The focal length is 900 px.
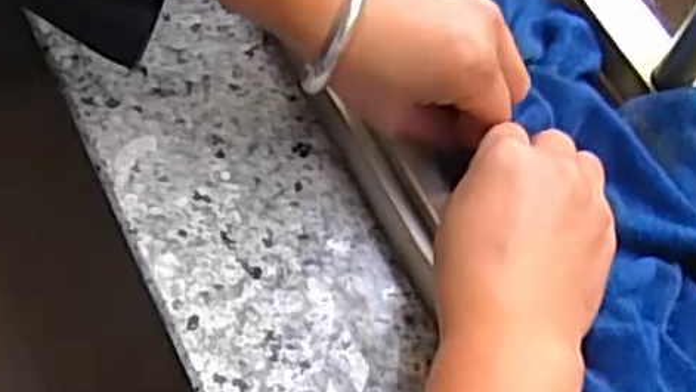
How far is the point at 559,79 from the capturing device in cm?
48.4

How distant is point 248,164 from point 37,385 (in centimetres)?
84.3

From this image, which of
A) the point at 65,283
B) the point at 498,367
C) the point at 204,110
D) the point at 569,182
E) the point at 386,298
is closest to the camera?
the point at 498,367

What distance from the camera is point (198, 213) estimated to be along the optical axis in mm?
425

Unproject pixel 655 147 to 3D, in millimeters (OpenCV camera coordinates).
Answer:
(160, -25, 477)

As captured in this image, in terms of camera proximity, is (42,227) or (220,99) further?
(42,227)

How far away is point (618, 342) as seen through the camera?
0.389 metres

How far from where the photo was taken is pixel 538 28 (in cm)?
52.6

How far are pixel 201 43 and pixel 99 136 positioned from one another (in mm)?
74

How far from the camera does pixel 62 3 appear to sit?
363 mm

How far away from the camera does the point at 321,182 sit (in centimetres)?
43.8

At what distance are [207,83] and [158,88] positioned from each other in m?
0.025

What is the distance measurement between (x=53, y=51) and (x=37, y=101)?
2.665 ft

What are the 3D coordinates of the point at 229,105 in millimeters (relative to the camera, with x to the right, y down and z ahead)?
(-60, -45, 456)

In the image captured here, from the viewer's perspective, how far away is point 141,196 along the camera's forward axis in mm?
428

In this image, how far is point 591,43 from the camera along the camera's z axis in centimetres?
52.1

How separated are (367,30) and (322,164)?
0.089 metres

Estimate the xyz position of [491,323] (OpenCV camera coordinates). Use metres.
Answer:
(0.050, 0.045, 0.314)

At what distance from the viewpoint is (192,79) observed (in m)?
0.461

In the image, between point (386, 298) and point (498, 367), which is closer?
point (498, 367)

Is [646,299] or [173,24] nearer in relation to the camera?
[646,299]

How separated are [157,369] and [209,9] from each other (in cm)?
79.2

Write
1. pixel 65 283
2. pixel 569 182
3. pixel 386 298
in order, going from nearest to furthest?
1. pixel 569 182
2. pixel 386 298
3. pixel 65 283
